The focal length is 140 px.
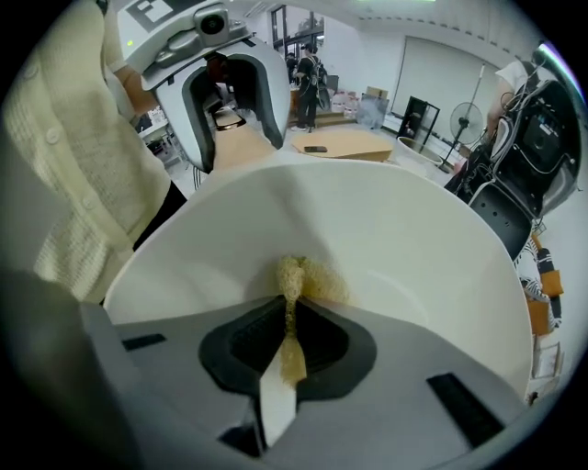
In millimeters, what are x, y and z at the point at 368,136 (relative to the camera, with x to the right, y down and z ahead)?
(781, -962, 1160)

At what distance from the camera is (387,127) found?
9.447 feet

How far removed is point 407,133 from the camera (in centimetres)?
223.8

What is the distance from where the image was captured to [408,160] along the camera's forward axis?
50.40 inches

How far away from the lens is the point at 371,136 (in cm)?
116.9

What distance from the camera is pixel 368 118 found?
273.4 centimetres

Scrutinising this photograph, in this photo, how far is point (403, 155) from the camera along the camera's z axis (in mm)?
1287

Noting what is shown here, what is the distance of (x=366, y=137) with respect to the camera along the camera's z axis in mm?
1147

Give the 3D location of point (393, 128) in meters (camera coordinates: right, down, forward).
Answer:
(2.733, -2.740, 2.765)

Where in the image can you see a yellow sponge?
(309, 275)

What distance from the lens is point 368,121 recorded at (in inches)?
109.55

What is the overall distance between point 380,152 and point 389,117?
3.408m
